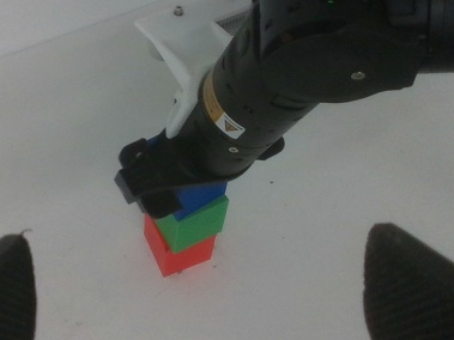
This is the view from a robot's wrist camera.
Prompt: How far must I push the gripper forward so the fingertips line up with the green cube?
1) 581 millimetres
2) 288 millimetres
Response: 2

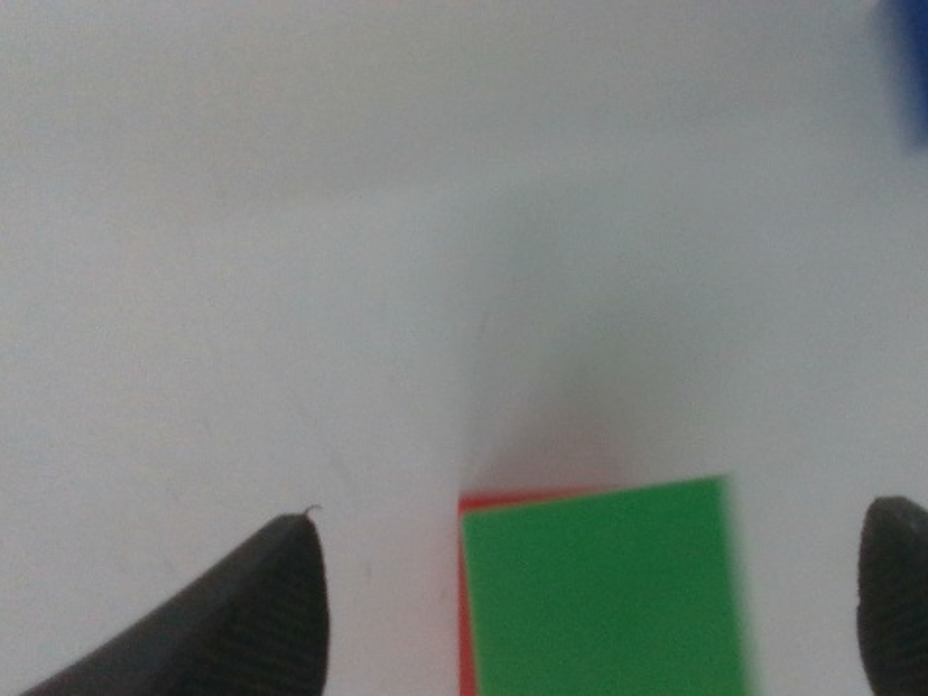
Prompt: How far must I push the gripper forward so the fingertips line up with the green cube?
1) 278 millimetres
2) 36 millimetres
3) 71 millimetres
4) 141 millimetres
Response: 2

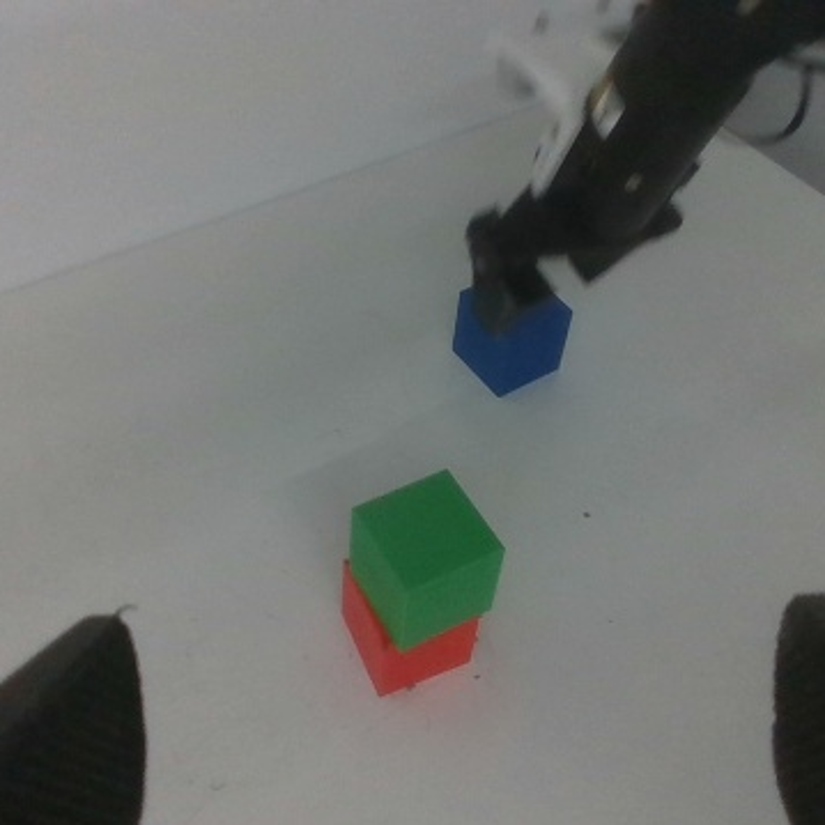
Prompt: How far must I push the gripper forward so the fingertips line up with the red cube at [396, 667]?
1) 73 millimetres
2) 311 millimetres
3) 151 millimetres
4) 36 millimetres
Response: 2

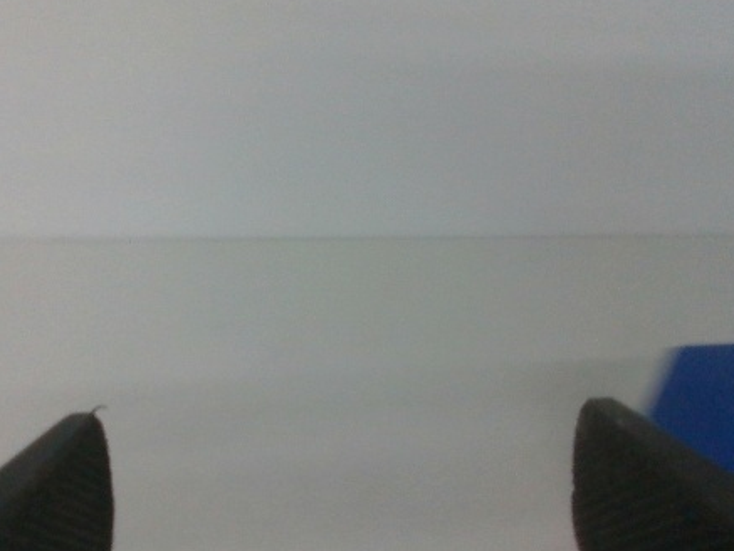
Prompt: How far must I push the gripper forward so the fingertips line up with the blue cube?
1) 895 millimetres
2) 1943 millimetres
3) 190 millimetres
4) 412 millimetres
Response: 3

